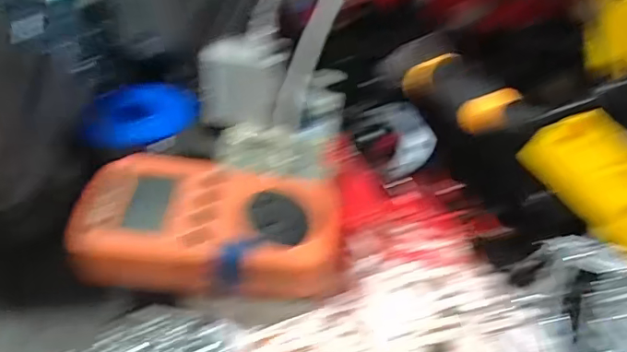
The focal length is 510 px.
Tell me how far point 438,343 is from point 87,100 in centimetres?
26.2

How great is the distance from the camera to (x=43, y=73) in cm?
30.4

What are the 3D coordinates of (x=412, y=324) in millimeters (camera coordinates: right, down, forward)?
(57, 86, 295)

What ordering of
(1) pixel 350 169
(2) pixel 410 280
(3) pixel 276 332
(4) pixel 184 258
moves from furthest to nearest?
(1) pixel 350 169
(2) pixel 410 280
(3) pixel 276 332
(4) pixel 184 258

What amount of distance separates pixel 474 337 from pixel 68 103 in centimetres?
28.6

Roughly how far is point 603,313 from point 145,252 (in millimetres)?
265

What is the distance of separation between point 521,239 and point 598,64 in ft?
0.65

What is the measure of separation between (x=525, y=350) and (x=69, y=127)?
30.8cm

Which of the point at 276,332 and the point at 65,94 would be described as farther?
the point at 65,94

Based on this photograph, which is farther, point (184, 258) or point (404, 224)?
point (404, 224)

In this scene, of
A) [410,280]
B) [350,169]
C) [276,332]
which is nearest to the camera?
[276,332]

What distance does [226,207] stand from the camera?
10.97 inches

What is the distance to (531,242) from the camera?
367 millimetres

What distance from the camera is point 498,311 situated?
1.019 ft

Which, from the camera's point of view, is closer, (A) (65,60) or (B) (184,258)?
(B) (184,258)

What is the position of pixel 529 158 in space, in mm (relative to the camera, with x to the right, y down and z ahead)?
(151, -13, 358)

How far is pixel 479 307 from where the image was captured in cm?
30.7

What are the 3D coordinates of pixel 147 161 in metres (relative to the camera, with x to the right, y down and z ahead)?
(-0.097, -0.008, 0.299)

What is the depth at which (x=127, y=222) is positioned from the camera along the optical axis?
0.26 m

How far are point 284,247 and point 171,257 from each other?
0.189ft

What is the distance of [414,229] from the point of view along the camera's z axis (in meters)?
0.33

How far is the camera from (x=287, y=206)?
0.28 metres

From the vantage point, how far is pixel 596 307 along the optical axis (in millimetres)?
310
